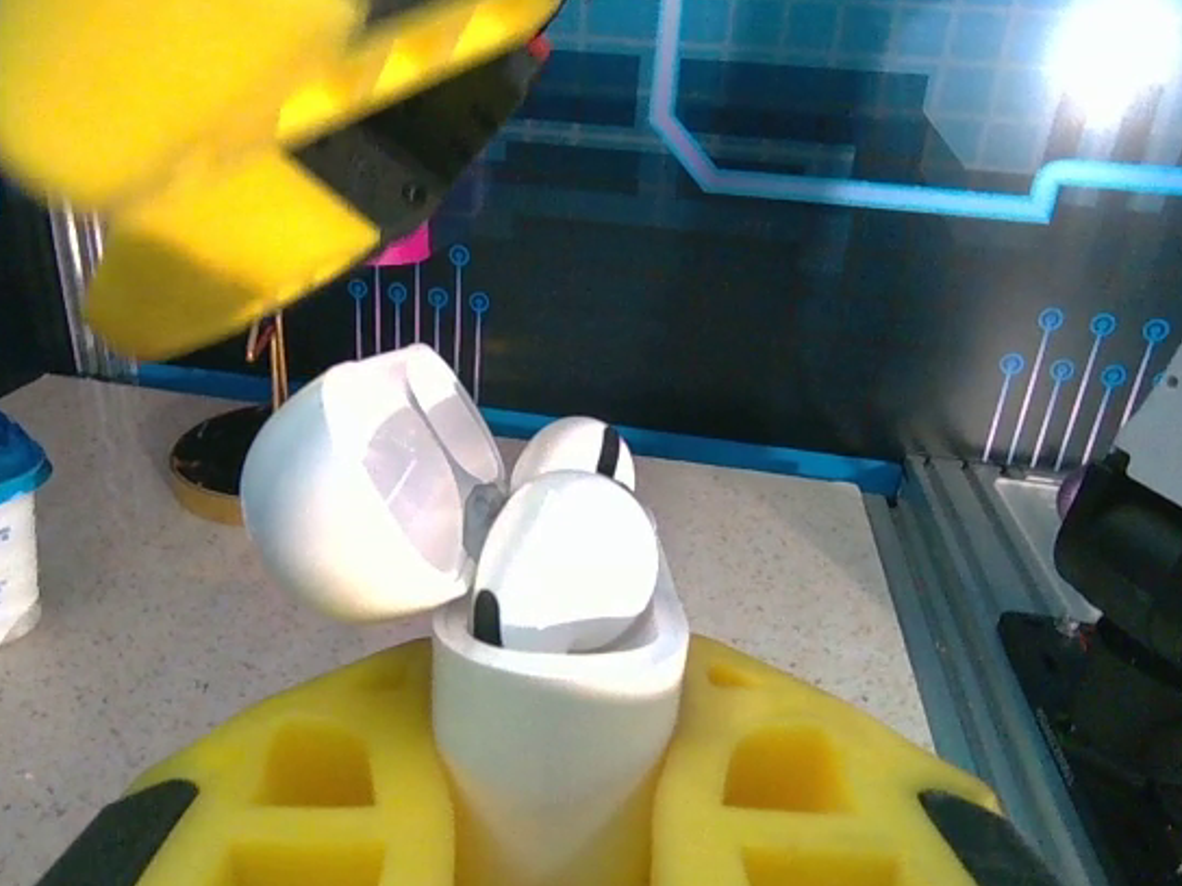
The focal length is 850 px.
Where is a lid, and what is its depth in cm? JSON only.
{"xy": [368, 483], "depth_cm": 6.6}
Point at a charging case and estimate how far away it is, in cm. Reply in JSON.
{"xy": [555, 702], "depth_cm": 5.9}
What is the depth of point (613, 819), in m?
0.064
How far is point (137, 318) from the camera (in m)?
0.175
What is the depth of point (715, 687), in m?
0.076
